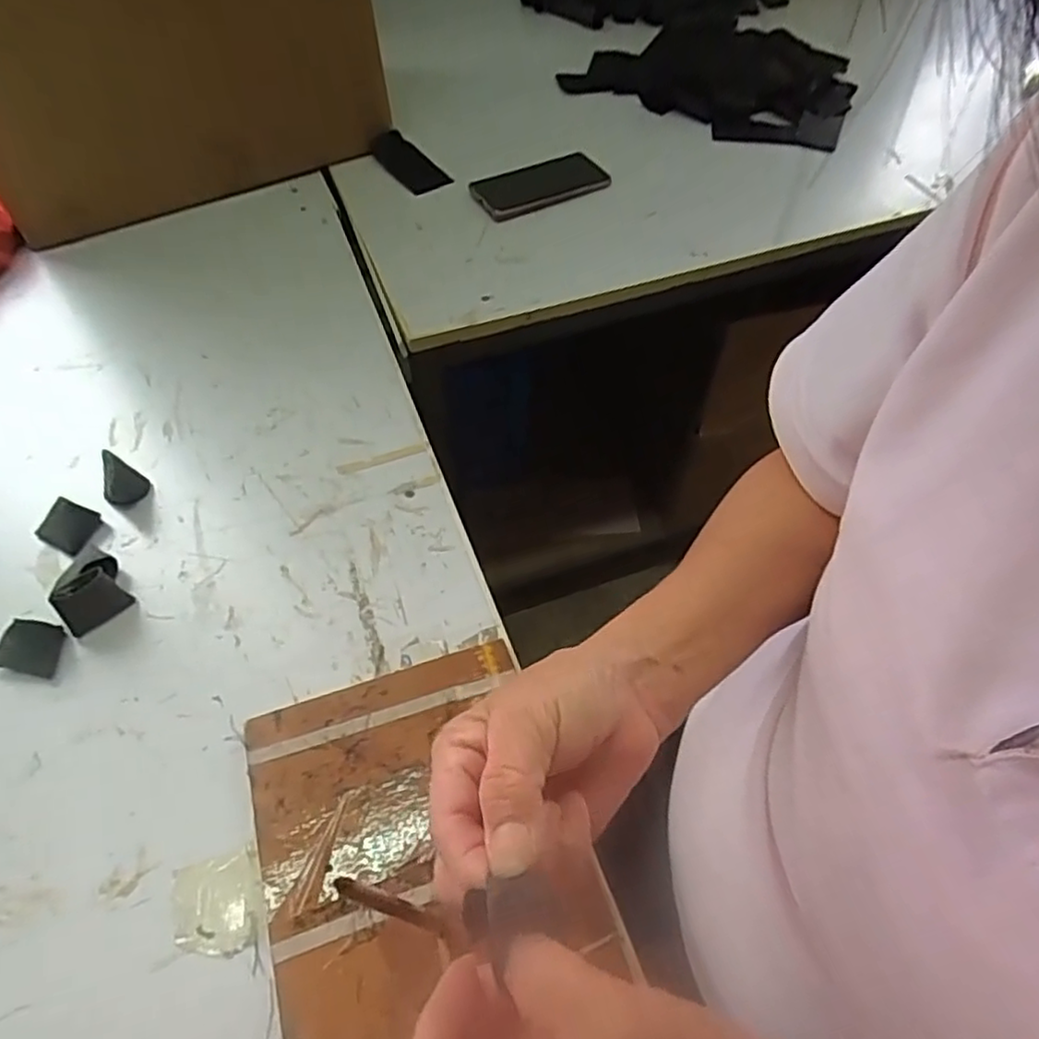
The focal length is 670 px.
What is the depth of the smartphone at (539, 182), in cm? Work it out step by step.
Edges: (478, 204), (603, 168)
Real size across the view ≈ 15.4 cm
Apparent size = √((603 − 478)² + (204 − 168)²) = 130 px
Depth = focal length × real size / apparent size = 670 × 15.4 / 130 = 79.4 cm
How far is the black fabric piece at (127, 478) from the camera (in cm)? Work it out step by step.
Edges: (117, 455), (117, 508)
Real size across the view ≈ 4.2 cm
Apparent size = 508 − 455 = 53 px
Depth = focal length × real size / apparent size = 670 × 4.2 / 53 = 53.1 cm
